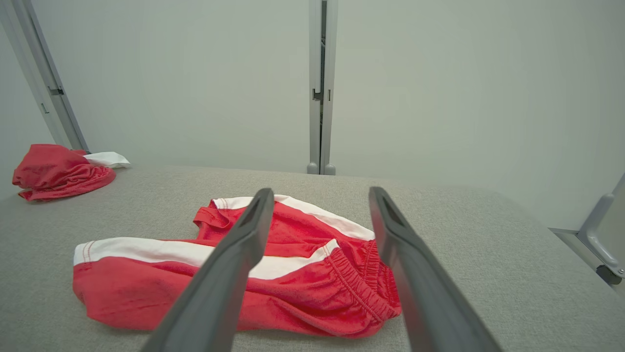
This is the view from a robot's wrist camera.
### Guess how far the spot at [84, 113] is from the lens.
Roughly 36.9 inches

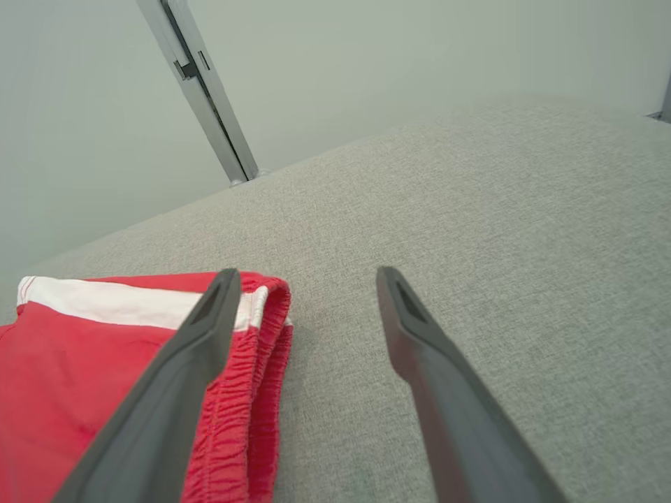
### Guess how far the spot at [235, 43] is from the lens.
Roughly 24.8 inches

